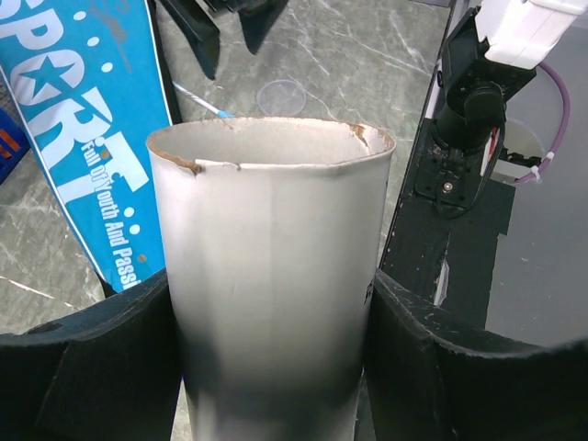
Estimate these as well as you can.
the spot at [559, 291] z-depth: 37.7 cm.
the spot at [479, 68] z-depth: 32.1 cm.
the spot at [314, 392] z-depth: 10.0 cm.
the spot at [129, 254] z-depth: 39.4 cm.
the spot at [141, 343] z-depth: 8.9 cm.
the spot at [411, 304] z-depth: 9.6 cm.
